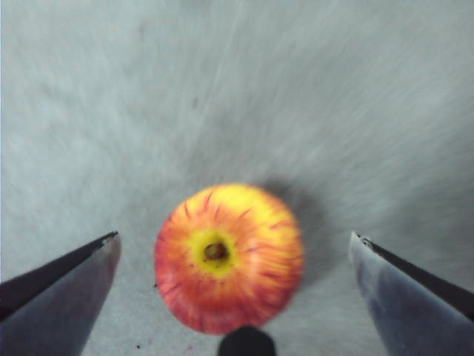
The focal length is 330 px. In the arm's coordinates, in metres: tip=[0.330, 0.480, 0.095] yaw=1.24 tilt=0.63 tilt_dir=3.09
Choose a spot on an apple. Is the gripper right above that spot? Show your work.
Apple: pixel (228, 256)
Spot straight below the gripper: (245, 242)
Error right in the picture ≈ -0.008 m
Error up in the picture ≈ -0.006 m
Picture right, in the arm's axes = (cos(yaw), sin(yaw)) = (cos(1.24), sin(1.24)) = (0.325, 0.946)
Picture up, in the arm's axes = (-sin(yaw), cos(yaw)) = (-0.946, 0.325)
Move = error right × picture right + error up × picture up = -0.008 × (0.325, 0.946) + (-0.006) × (-0.946, 0.325) = (0.003, -0.010) m
New position = tip + move = (0.330, 0.480) + (0.003, -0.010) = (0.333, 0.470) m
Length of the move = √(0.003² + (-0.010)²) = 0.010 m
Lined up (within 0.02 m)? 0.010 < 0.02, so yes
